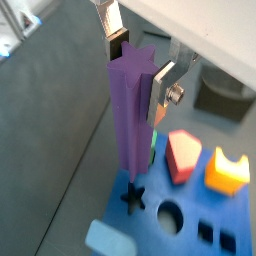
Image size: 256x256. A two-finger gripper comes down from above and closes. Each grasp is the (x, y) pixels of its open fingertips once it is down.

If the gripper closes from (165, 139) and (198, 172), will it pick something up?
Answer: Yes

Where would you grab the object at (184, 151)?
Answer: [[159, 144], [199, 171]]

